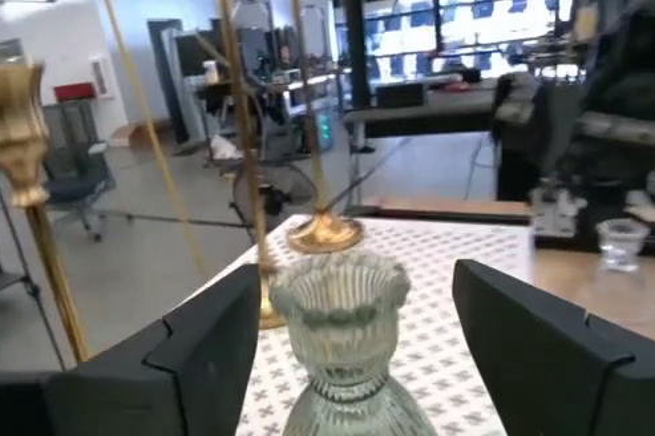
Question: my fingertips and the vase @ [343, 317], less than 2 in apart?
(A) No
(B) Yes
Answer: B

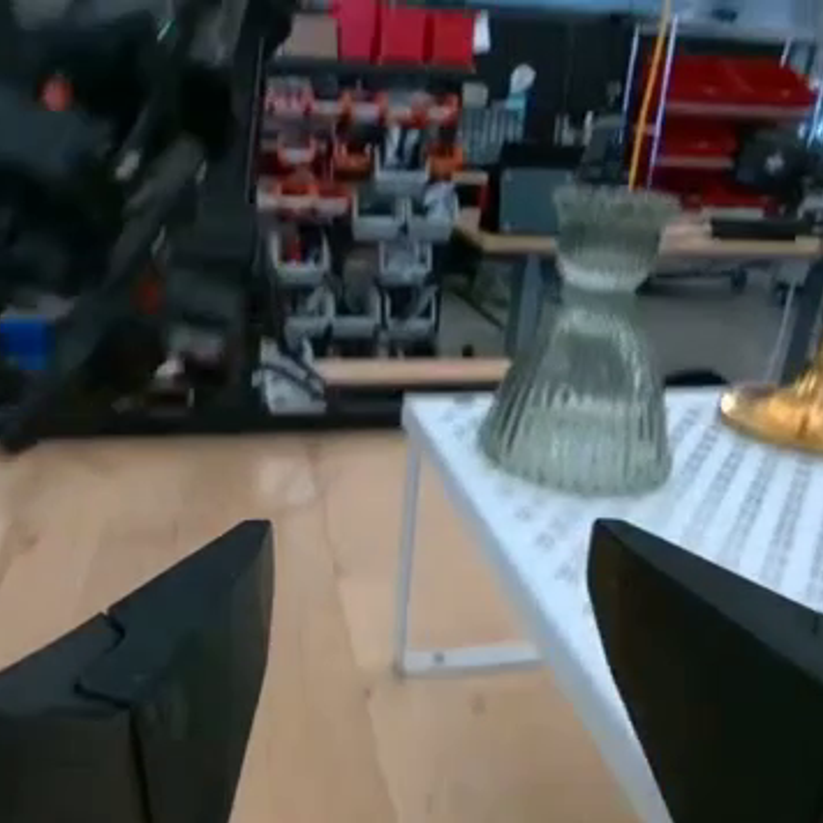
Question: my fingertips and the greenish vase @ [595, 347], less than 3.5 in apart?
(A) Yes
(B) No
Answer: B

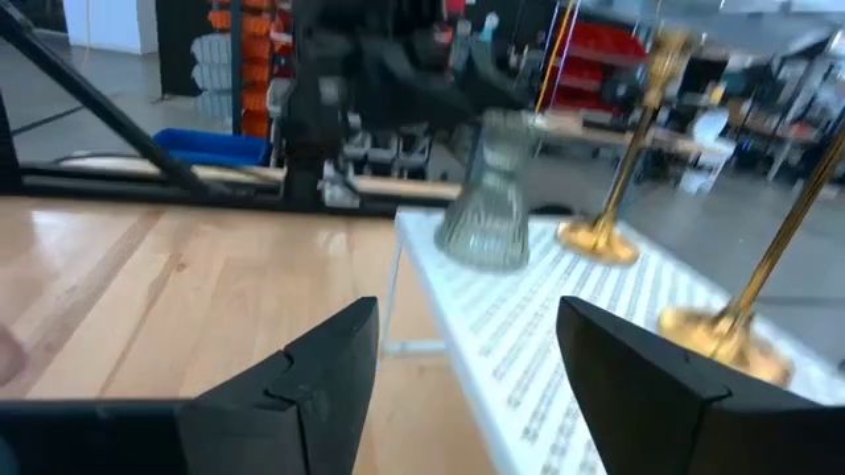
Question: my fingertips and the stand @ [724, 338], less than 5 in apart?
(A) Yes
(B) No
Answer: B

